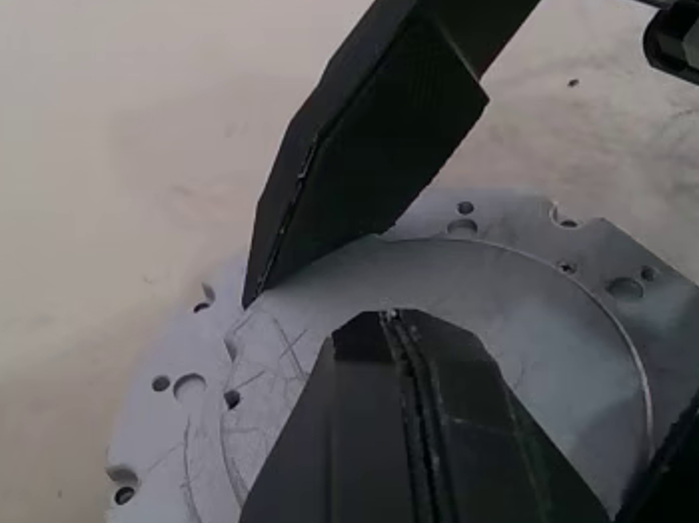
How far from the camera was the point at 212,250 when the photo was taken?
0.561ft

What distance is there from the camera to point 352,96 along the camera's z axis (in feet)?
0.37

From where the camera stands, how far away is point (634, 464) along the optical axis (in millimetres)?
99

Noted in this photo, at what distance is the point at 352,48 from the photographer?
0.12 m

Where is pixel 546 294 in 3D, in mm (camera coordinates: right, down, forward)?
(29, 5, 119)

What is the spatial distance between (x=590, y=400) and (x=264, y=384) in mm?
45

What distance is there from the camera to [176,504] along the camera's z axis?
0.10m

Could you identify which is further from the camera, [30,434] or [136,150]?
[136,150]

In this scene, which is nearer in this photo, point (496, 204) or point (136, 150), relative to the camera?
point (496, 204)

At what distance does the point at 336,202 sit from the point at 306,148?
0.035 ft

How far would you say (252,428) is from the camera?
109 mm

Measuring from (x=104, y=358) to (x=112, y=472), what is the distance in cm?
4.9

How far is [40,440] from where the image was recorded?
0.470 ft

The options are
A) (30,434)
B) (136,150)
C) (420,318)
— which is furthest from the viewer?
(136,150)

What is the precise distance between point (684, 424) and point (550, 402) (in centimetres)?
2.2

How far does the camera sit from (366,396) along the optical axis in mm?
74

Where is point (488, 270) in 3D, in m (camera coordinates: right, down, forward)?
(0.021, 0.002, 0.123)

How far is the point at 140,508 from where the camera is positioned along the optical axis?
10.5 cm

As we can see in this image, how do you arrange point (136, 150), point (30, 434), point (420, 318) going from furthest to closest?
point (136, 150), point (30, 434), point (420, 318)

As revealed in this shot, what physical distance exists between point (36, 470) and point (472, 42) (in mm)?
106

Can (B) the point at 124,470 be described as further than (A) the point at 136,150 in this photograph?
No

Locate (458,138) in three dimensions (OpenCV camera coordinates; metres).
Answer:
(0.017, -0.020, 0.129)
